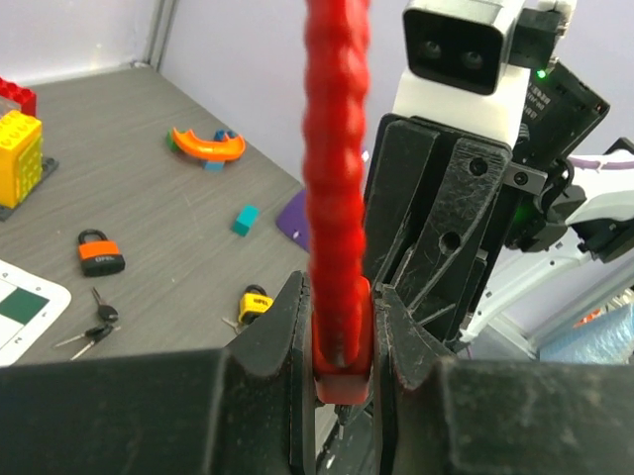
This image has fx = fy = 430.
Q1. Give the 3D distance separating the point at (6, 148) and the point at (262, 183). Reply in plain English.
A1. Approximately 41.0 cm.

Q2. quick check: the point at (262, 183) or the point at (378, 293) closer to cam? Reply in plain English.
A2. Closer: the point at (378, 293)

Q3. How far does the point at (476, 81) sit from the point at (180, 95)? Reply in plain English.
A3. Straight line: 84.9 cm.

